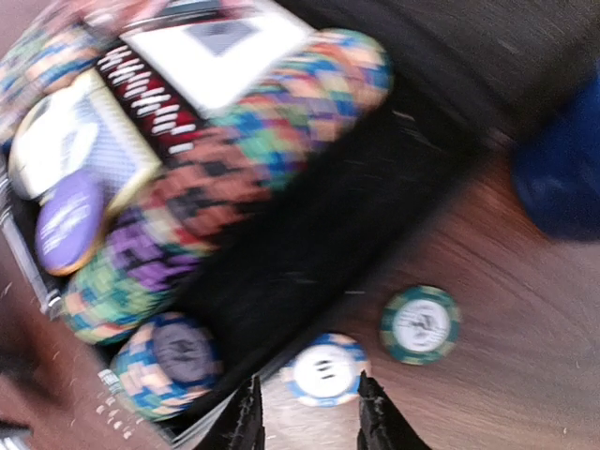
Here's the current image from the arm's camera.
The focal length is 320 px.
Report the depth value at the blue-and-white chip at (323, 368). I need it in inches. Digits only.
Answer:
5.6
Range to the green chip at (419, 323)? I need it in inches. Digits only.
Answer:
5.6
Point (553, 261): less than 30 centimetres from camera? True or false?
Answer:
True.
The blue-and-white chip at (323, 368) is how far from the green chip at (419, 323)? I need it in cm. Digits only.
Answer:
5.1
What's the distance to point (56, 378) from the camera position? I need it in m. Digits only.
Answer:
0.151
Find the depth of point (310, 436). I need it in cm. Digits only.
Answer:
14.1
